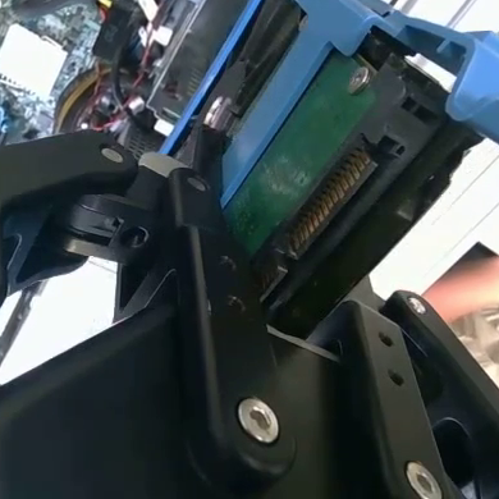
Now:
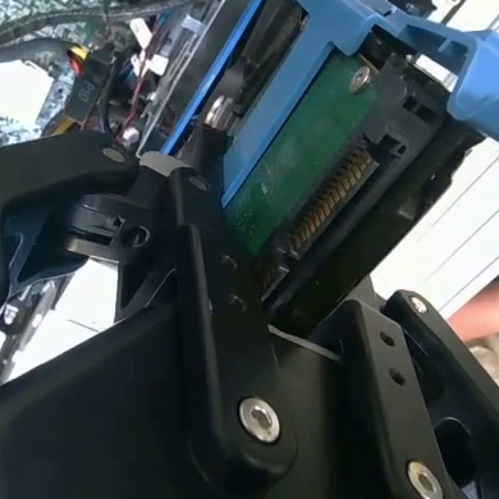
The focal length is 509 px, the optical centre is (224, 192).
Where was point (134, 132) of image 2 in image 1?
[140, 101]
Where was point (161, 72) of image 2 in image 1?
[166, 42]
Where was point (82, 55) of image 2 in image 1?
[107, 4]
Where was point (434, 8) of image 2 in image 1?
out of view
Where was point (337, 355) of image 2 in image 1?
on the gripper
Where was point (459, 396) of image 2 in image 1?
on the gripper
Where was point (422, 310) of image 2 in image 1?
on the gripper
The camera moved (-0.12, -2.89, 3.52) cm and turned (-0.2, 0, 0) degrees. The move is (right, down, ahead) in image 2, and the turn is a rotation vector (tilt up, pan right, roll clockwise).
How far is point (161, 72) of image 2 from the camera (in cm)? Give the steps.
In image 1: (166, 42)
Lens distortion: small
Corrected for the turn = (166, 42) rotated by (0.2, 0, 0) degrees = (166, 40)
Parallax in y = 40 - 72 = -32 px
Pixels from centre = 40 - 192 = -152 px
Depth = (focal length * move down - pixels from centre * move ahead) / parallax = (509 * (-2.89) - (-152) * 3.52) / (-32) = (-1471.01 - (-535.04)) / (-32) = -935.97 / (-32) = 29.2 cm
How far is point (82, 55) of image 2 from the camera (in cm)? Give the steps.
In image 1: (107, 4)
Lens distortion: small
Corrected for the turn = (107, 4) rotated by (0.2, 0, 0) degrees = (107, 2)
Parallax in y = 2 - 55 = -53 px
Pixels from centre = 2 - 192 = -190 px
Depth = (focal length * move down - pixels from centre * move ahead) / parallax = (509 * (-2.89) - (-190) * 3.52) / (-53) = (-1471.01 - (-668.8)) / (-53) = -802.21 / (-53) = 15.1 cm
